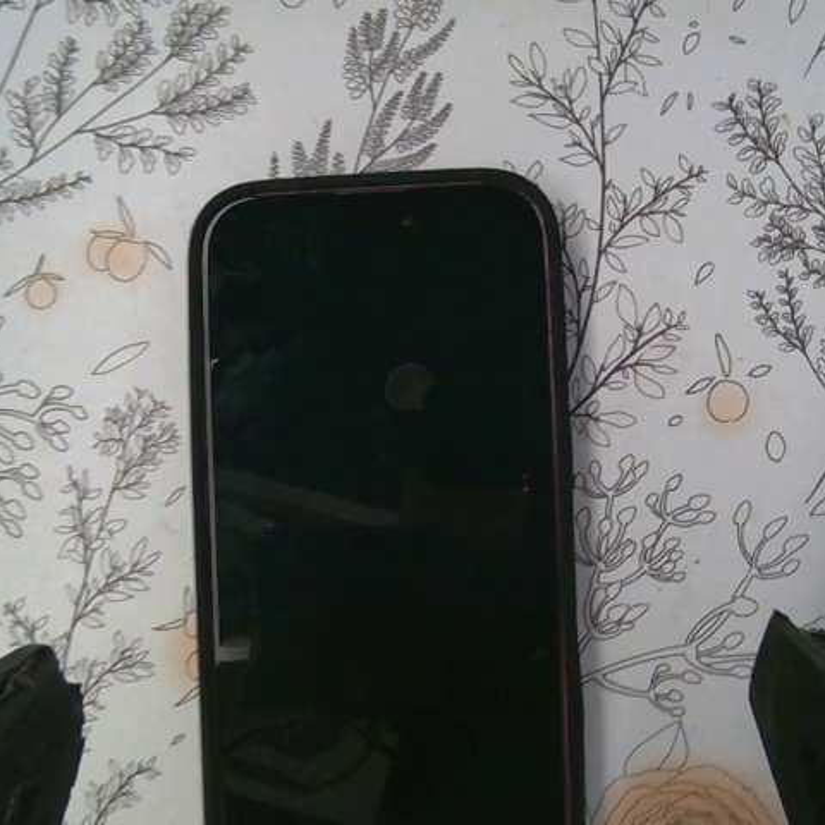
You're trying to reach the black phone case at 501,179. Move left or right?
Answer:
Right.
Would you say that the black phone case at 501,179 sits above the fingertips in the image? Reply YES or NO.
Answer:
YES.
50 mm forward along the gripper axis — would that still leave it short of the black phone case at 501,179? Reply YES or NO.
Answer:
YES.
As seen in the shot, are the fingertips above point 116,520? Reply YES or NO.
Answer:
NO.
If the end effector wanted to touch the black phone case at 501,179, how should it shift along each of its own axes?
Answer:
Right by 13 mm; up by 52 mm; forward by 82 mm.
